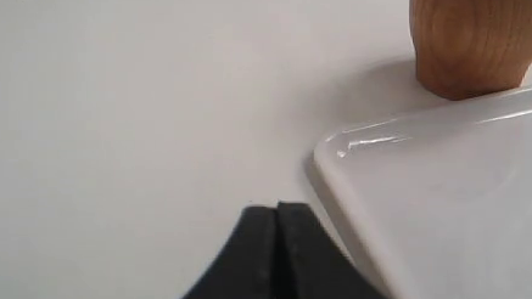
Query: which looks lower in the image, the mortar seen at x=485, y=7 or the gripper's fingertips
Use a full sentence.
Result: The gripper's fingertips are lower in the image.
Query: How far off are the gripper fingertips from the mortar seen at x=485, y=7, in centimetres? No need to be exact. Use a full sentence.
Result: From the end effector fingertips to the mortar seen at x=485, y=7 it is 29 centimetres.
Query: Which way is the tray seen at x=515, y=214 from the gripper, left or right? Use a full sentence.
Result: To grasp the tray seen at x=515, y=214, the jaws have to slide right.
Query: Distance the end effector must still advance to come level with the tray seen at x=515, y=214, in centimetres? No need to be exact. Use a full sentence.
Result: Ignoring sideways offset, the tray seen at x=515, y=214 is ahead of the fingertips along the gripper's pointing direction by 19 centimetres.
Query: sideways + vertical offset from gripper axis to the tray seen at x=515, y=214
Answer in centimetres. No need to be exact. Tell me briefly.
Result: You'd move 13 centimetres to the right and 10 centimetres down.
